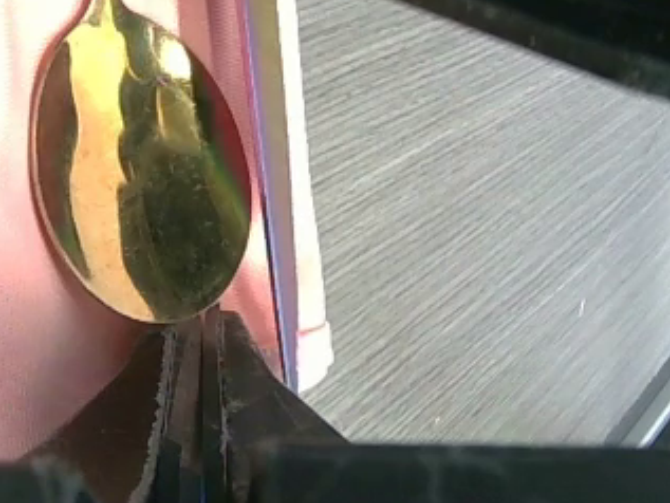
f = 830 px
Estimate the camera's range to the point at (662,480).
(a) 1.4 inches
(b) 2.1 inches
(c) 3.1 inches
(a) 1.4 inches
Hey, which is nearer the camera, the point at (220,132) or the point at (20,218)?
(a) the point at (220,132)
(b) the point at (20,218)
(b) the point at (20,218)
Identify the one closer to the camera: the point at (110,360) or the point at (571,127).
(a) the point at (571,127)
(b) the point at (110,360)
(b) the point at (110,360)
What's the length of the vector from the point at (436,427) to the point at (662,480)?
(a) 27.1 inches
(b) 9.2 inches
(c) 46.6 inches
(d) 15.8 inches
(b) 9.2 inches
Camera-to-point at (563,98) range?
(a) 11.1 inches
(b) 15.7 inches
(a) 11.1 inches
